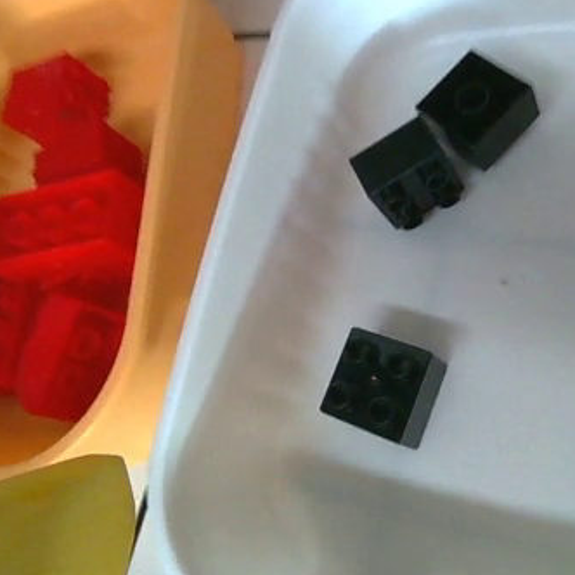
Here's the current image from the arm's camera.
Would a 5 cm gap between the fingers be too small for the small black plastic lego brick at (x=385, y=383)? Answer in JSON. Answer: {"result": false}
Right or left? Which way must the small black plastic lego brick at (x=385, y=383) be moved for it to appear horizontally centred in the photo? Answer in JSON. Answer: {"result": "left"}
